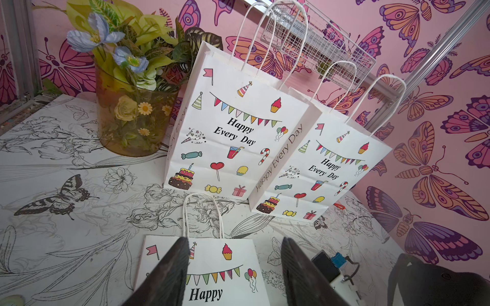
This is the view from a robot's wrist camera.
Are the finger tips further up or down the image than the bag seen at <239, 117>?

Down.

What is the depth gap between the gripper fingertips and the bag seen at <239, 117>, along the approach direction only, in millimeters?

Approx. 241 mm.

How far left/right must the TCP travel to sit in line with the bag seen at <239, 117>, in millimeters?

Right: 3 mm.

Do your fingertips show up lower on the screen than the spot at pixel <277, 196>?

Yes.

